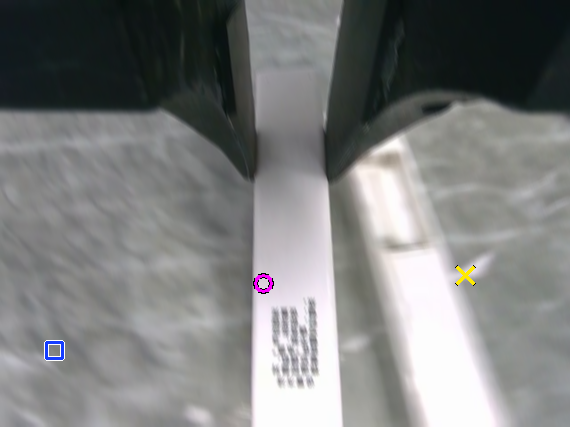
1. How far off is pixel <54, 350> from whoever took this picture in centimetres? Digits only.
14.6
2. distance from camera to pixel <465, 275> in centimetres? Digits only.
16.5
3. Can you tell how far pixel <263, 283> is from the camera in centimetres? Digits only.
12.5
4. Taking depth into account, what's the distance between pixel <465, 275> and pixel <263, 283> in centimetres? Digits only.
10.2
